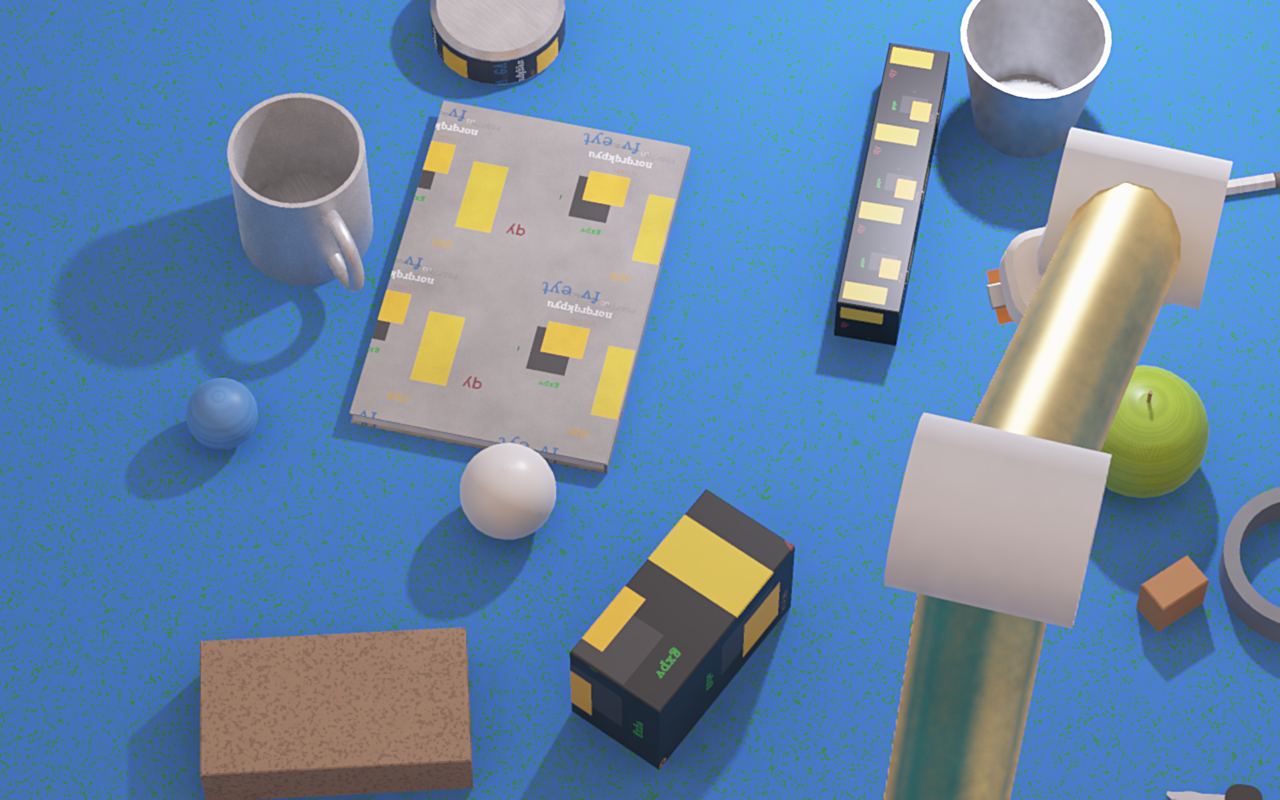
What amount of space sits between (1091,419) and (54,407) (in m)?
0.92

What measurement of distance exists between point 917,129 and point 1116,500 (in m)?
0.27

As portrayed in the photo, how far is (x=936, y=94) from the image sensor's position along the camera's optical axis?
2.46 m

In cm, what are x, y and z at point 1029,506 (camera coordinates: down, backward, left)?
(4.2, -157.0, -15.4)

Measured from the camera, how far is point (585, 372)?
94.37 inches

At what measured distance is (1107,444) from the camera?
231.8 cm

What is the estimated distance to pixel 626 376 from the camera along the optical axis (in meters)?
2.40

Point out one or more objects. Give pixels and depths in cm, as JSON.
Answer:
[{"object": "box", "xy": [681, 628], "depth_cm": 223.8}, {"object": "mug", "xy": [302, 190], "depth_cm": 247.2}]

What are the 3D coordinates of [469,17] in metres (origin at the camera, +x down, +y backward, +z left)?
(-0.240, -2.499, 0.107)

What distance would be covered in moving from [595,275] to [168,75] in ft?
1.03

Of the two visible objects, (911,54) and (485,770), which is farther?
(911,54)

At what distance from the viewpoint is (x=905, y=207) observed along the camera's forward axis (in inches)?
95.38

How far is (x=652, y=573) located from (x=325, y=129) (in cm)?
37.4

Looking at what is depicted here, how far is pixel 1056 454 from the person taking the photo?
1.59m

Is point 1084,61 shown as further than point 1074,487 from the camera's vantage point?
Yes

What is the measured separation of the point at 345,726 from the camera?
2252mm

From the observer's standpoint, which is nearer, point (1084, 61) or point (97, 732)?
point (97, 732)

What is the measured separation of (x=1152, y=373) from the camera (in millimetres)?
2333
